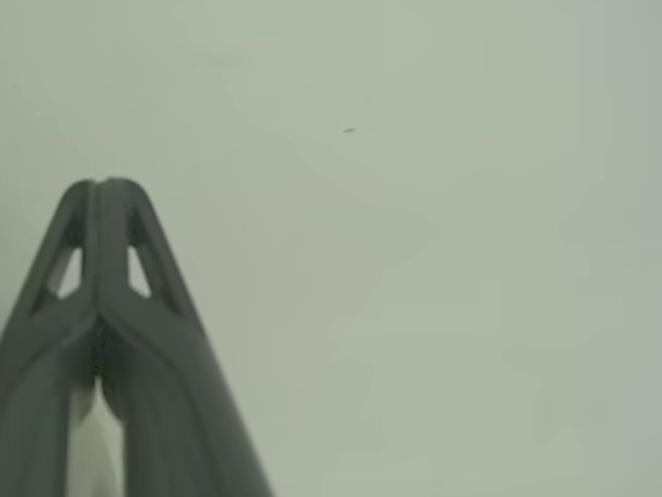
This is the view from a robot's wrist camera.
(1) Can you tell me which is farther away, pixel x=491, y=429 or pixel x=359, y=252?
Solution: pixel x=491, y=429
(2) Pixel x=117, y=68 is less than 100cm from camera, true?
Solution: yep
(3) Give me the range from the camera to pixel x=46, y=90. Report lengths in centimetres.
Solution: 61.9cm
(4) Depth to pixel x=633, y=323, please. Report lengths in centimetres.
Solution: 77.4cm
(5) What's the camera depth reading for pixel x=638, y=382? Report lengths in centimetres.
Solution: 82.1cm
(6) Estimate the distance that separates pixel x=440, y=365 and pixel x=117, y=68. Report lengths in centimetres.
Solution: 43.0cm
